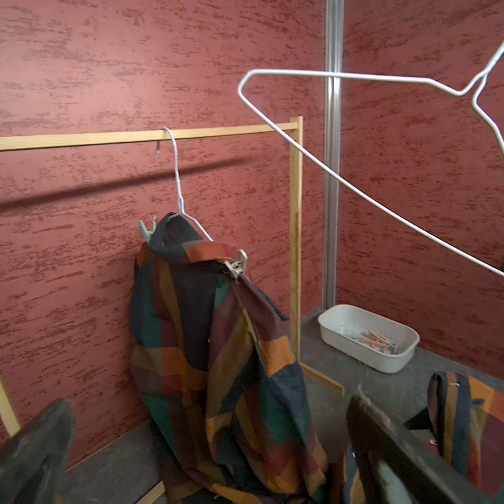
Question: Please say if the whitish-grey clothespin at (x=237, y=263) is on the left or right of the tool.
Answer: right

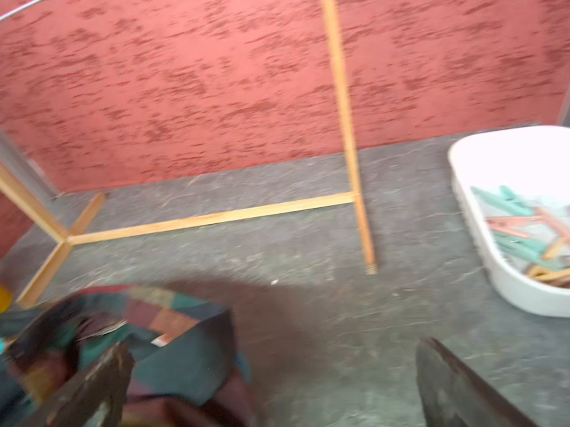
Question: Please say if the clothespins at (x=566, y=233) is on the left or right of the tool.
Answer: right

